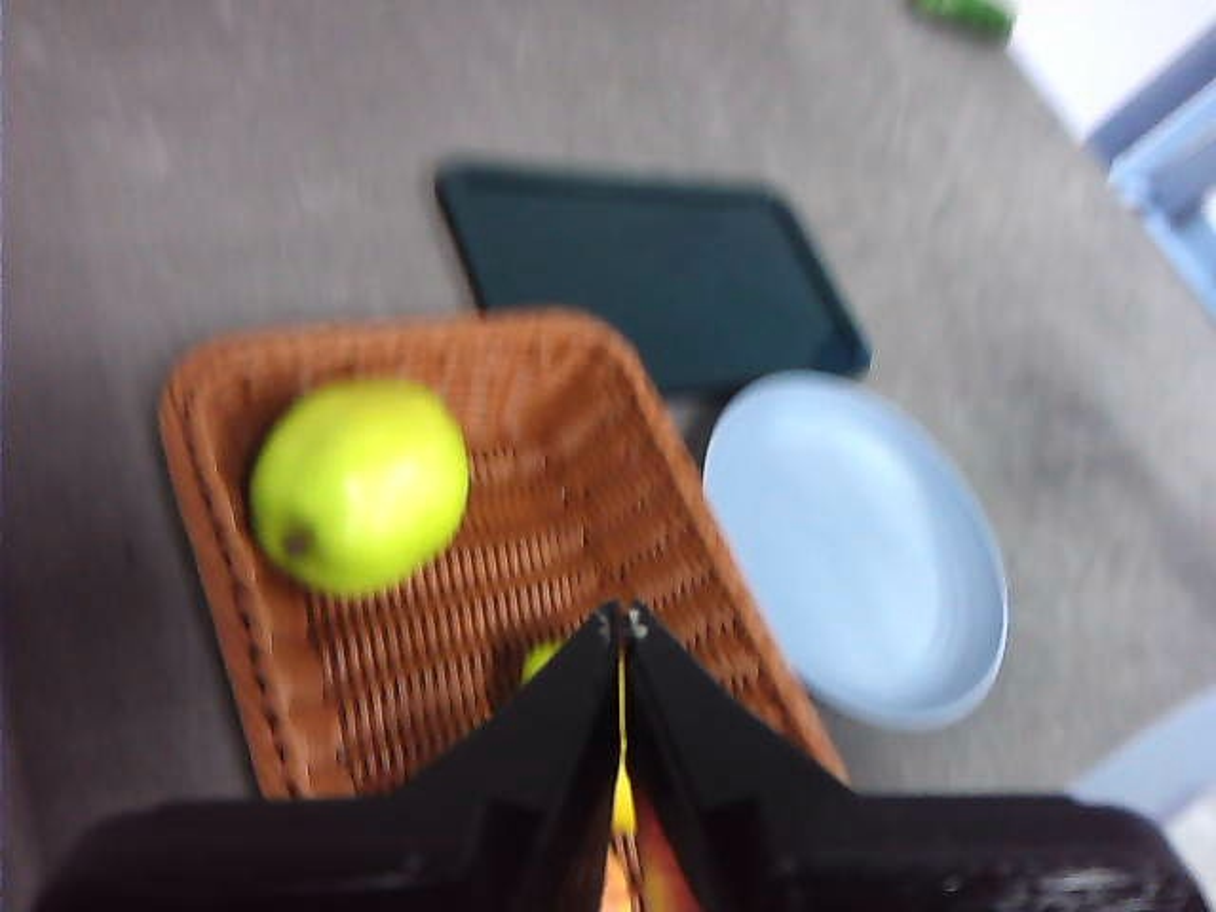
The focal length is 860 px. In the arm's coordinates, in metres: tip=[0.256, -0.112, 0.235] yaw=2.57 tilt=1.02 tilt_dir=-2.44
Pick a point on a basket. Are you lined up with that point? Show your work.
Basket: pixel (572, 494)
Going straight down, the gripper lands at: (344, 869)
Offset right in the picture ≈ 0.073 m
Offset up in the picture ≈ 0.161 m
Picture right, in the arm's axes = (cos(yaw), sin(yaw)) = (cos(2.57), sin(2.57)) = (-0.841, 0.541)
Picture up, in the arm's axes = (-sin(yaw), cos(yaw)) = (-0.541, -0.841)
Move = offset right · picture right + offset up · picture up = 0.073 · (-0.841, 0.541) + 0.161 · (-0.541, -0.841) = (-0.148, -0.096) m
Target = tip + move = (0.256, -0.112) + (-0.148, -0.096) = (0.108, -0.208) m
Distance to move = √((-0.148)² + (-0.096)²) = 0.176 m
Lined up (within 0.02 m)? 0.176 ≥ 0.02, so no
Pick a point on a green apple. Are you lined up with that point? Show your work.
Green apple: pixel (358, 485)
Going straight down, the gripper lands at: (344, 869)
Offset right in the picture ≈ -0.029 m
Offset up in the picture ≈ 0.101 m
Picture right, in the arm's axes = (cos(yaw), sin(yaw)) = (cos(2.57), sin(2.57)) = (-0.841, 0.541)
Picture up, in the arm's axes = (-sin(yaw), cos(yaw)) = (-0.541, -0.841)
Move = offset right · picture right + offset up · picture up = -0.029 · (-0.841, 0.541) + 0.101 · (-0.541, -0.841) = (-0.030, -0.101) m
Target = tip + move = (0.256, -0.112) + (-0.030, -0.101) = (0.226, -0.213) m
Distance to move = √((-0.030)² + (-0.101)²) = 0.105 m
Lined up (within 0.02 m)? 0.105 ≥ 0.02, so no
